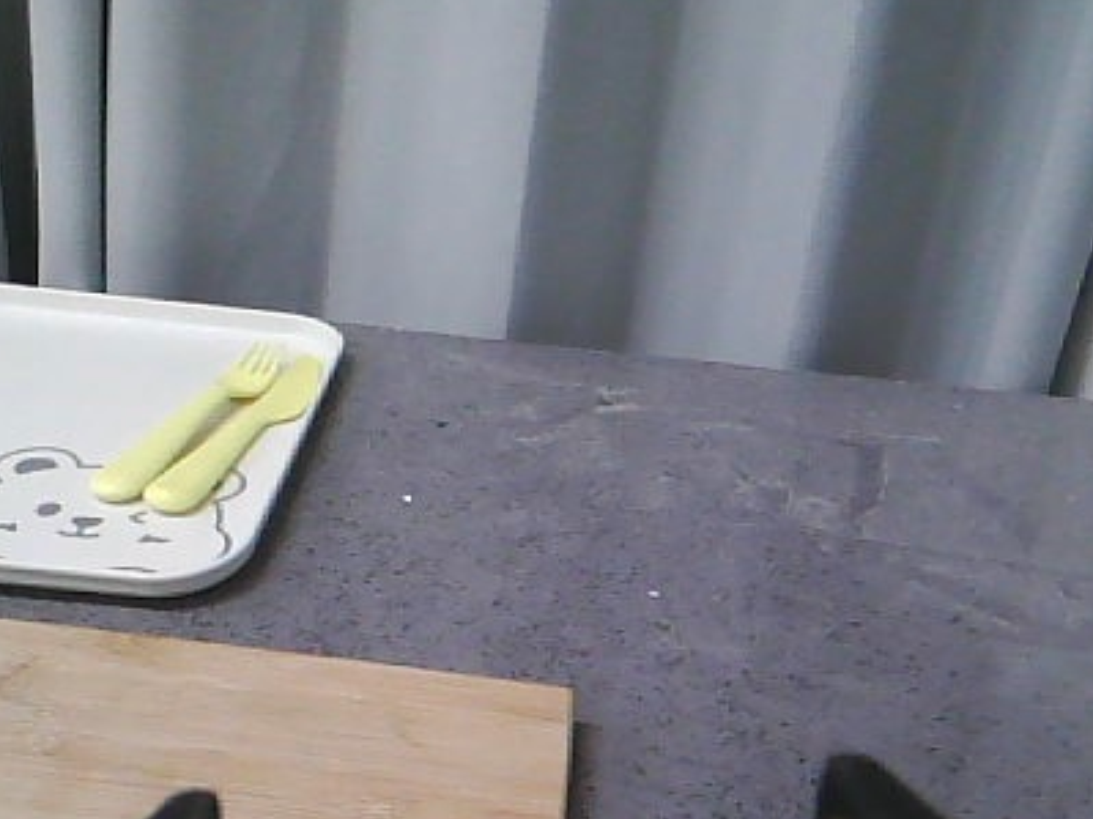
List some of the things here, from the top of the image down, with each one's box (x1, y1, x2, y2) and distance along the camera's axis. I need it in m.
- yellow fork: [90, 342, 279, 504]; 0.544 m
- yellow spoon: [142, 356, 323, 515]; 0.546 m

